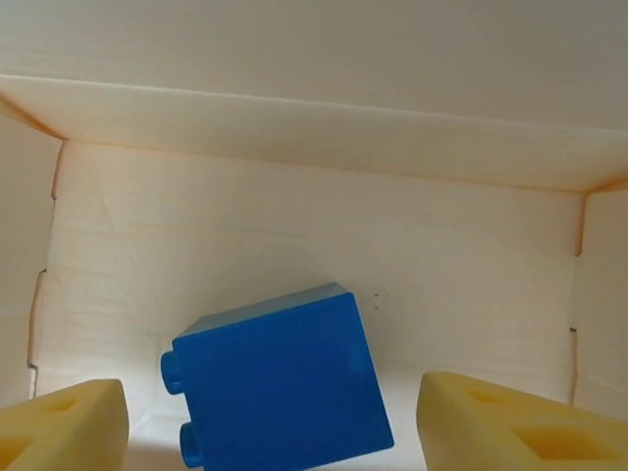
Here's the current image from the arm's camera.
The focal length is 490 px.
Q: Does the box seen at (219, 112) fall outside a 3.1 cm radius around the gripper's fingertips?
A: Yes.
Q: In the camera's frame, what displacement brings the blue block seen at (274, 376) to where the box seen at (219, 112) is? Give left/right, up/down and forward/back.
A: 1.1 cm left, 5.3 cm up and 0.1 cm forward.
